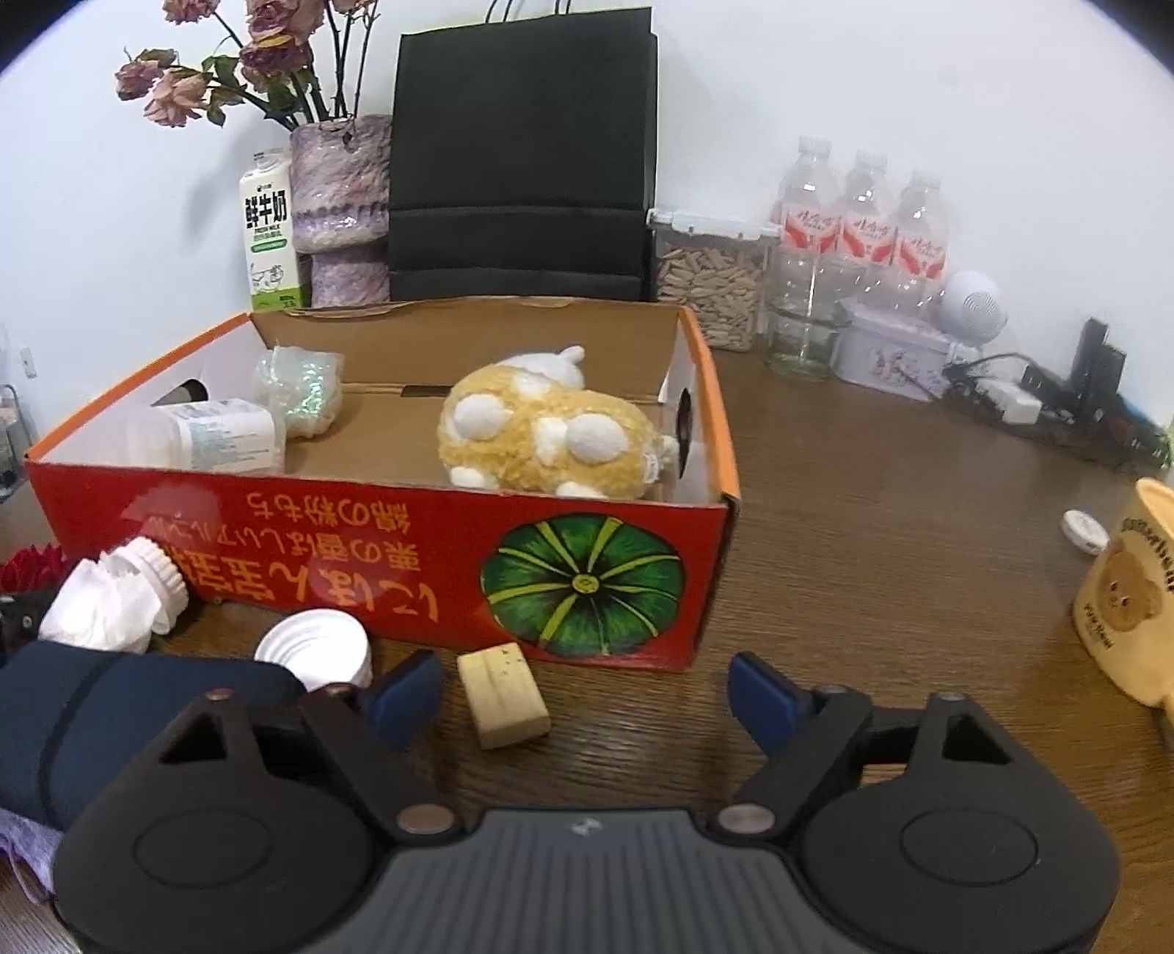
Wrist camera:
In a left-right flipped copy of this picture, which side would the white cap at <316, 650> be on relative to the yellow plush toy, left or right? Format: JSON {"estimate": "right"}
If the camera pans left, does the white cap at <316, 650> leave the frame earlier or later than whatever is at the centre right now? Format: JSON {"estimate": "later"}
